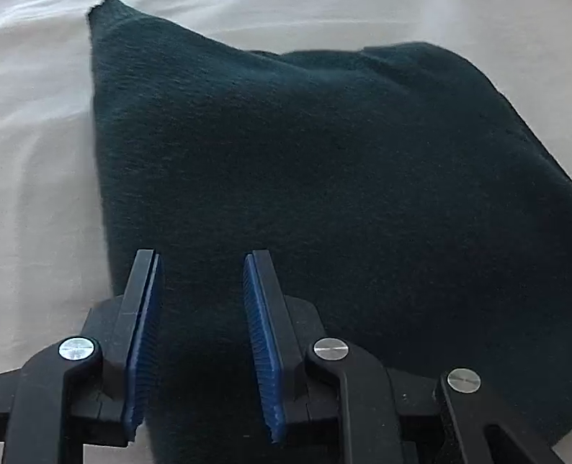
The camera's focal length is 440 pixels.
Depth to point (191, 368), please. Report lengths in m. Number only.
0.111
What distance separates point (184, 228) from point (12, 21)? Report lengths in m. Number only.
0.278
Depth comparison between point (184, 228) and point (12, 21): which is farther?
point (12, 21)
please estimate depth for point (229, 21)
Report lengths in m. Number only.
0.297
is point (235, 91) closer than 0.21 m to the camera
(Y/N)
Y.
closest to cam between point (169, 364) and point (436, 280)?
point (169, 364)
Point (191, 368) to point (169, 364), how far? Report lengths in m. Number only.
0.006
